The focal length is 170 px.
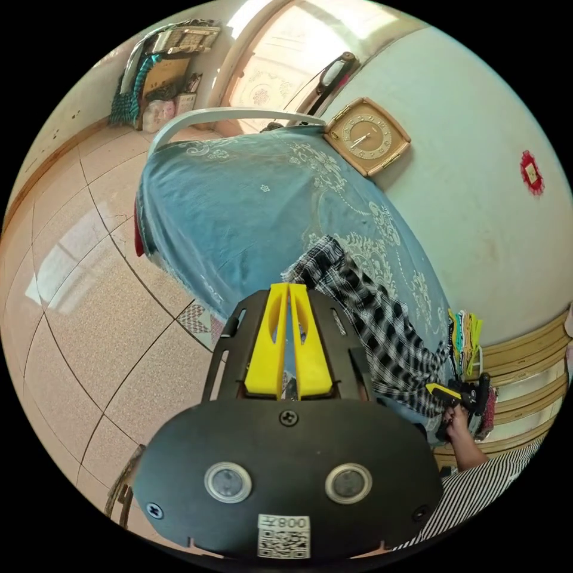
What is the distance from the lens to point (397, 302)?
1.580 feet

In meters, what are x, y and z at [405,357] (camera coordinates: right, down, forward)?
(0.395, 0.224, 0.456)

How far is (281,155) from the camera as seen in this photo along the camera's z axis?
44.5cm

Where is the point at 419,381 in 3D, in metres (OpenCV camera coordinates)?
(0.500, 0.348, 0.464)

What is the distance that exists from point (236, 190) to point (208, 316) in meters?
0.607

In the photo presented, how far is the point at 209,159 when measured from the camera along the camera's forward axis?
0.306 metres

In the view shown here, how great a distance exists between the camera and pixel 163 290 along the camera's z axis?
2.189 ft

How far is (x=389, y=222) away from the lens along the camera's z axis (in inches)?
27.76

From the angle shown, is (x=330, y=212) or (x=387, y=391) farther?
(x=330, y=212)

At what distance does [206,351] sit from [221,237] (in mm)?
611

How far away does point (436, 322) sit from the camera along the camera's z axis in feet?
2.391

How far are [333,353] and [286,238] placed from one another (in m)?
0.303

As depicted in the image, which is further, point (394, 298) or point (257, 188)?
point (394, 298)

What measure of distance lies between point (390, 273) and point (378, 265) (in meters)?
0.087

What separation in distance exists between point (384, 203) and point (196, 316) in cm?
113.4

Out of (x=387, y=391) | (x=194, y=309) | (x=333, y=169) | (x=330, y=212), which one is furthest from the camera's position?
(x=194, y=309)

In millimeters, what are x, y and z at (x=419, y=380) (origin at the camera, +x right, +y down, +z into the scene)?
(507, 346, 469)

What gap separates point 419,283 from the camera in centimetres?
70.4

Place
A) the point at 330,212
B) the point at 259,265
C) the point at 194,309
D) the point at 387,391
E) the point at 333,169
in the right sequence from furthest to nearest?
the point at 194,309, the point at 333,169, the point at 330,212, the point at 387,391, the point at 259,265

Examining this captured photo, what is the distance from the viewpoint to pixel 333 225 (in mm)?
451

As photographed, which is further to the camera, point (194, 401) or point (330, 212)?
point (194, 401)

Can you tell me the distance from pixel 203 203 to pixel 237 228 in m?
0.089

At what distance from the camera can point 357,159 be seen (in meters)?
0.715
